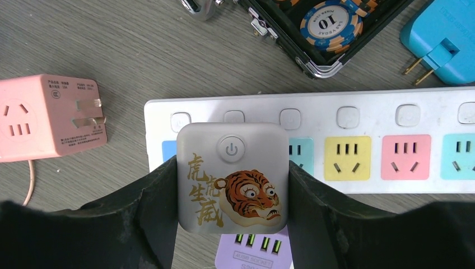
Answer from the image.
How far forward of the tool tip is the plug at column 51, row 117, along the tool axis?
Around 3.6 centimetres.
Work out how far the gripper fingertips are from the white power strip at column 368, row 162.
Around 10.6 centimetres.
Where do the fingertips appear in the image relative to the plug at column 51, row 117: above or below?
Below.
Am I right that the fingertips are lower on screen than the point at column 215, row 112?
Yes.
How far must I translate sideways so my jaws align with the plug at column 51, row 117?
Left: 13.0 centimetres.
